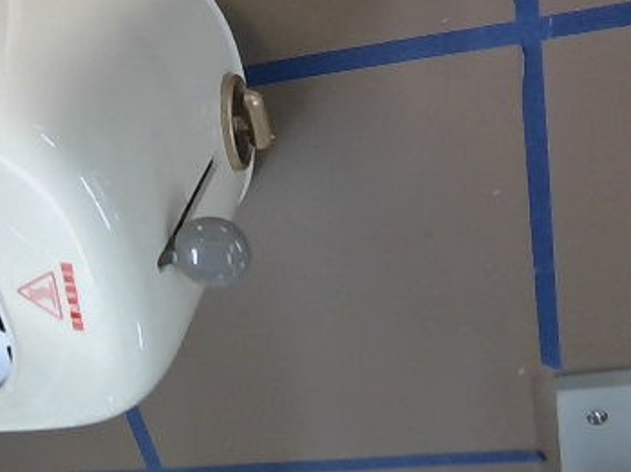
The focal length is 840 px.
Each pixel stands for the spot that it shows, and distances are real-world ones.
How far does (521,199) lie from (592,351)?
0.099m

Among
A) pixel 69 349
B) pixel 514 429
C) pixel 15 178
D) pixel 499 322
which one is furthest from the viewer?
pixel 514 429

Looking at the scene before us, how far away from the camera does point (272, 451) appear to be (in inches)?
19.81

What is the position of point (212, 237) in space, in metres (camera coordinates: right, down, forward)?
(-0.032, 0.001, 0.259)

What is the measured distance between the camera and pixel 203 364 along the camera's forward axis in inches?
18.60

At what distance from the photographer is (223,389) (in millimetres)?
481

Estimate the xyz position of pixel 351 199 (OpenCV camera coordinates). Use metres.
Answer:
(0.018, -0.018, 0.406)

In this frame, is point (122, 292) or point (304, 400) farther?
point (304, 400)

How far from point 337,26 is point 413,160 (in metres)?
0.072

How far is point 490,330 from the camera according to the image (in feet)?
1.434

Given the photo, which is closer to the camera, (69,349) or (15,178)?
(15,178)

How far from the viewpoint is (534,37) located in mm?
355

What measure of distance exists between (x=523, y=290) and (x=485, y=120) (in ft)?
0.313

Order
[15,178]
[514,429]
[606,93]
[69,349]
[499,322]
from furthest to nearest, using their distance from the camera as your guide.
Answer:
[514,429] → [499,322] → [606,93] → [69,349] → [15,178]

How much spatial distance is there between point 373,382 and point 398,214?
0.358 feet

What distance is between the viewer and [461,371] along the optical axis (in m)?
0.454

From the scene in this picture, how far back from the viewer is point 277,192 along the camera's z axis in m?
0.409

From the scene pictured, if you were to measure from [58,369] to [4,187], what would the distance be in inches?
2.58

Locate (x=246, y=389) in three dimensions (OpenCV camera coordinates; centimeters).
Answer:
(-3.9, 8.8, 47.9)

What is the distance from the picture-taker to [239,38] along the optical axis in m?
0.370

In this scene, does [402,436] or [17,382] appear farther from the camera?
[402,436]

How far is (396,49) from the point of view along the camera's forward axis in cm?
36.5

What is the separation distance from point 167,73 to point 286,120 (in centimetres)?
10.2
